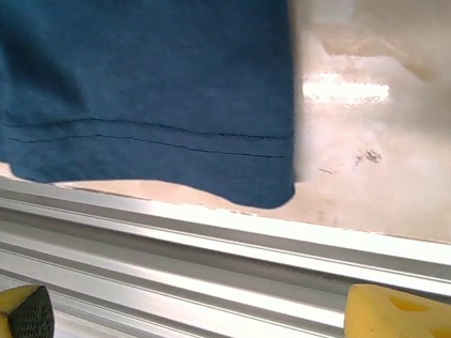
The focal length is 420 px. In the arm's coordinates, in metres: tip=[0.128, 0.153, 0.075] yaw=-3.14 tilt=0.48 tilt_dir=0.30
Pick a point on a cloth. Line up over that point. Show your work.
Cloth: pixel (65, 32)
Going straight down, the gripper lands at: (280, 160)
Error right in the picture ≈ -0.083 m
Error up in the picture ≈ 0.032 m
Picture right, in the arm's axes = (cos(yaw), sin(yaw)) = (cos(-3.14), sin(-3.14)) = (-1.000, -0.002)
Picture up, in the arm's axes = (-sin(yaw), cos(yaw)) = (0.002, -1.000)
Move = error right × picture right + error up × picture up = -0.083 × (-1.000, -0.002) + 0.032 × (0.002, -1.000) = (0.083, -0.032) m
Target = tip + move = (0.128, 0.153) + (0.083, -0.032) = (0.211, 0.121) m
Length of the move = √(0.083² + (-0.032)²) = 0.089 m
Lined up before the move (within 0.02 m)? 0.089 ≥ 0.02, so no
